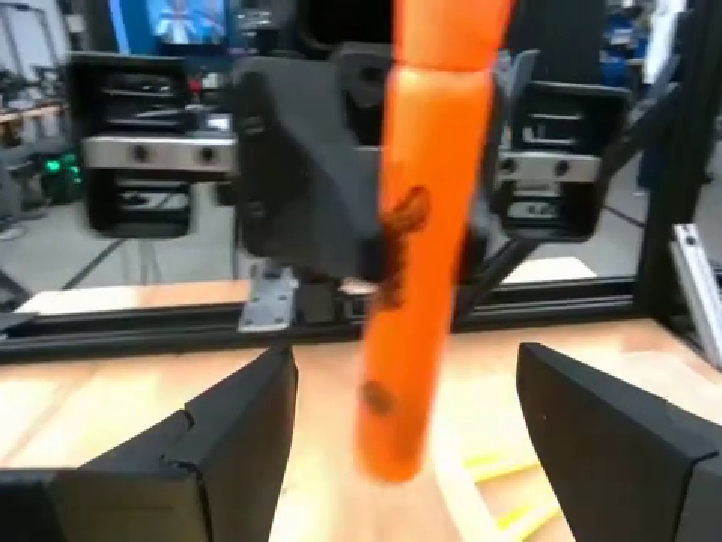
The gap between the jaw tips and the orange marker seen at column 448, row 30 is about 0.07m.
